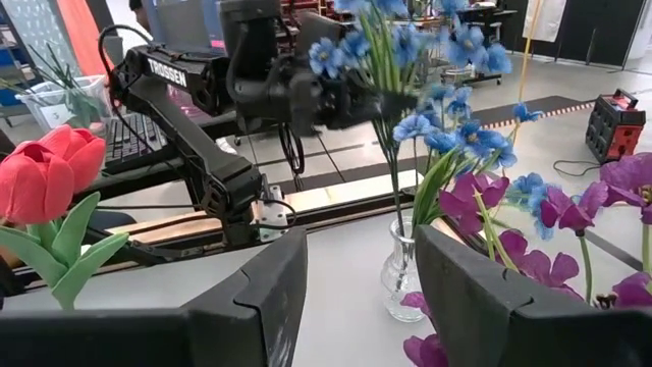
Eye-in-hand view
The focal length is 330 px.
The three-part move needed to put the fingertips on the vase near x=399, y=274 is 7.5 centimetres to the right, 19.1 centimetres down and 24.7 centimetres forward.
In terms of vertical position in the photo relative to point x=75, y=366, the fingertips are further up.
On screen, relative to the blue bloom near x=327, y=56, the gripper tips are lower.
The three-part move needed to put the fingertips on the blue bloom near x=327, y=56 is 1.3 centimetres to the left, 6.0 centimetres up and 22.0 centimetres forward.
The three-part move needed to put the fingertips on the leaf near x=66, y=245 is 19.0 centimetres to the left, 6.0 centimetres down and 9.7 centimetres forward.
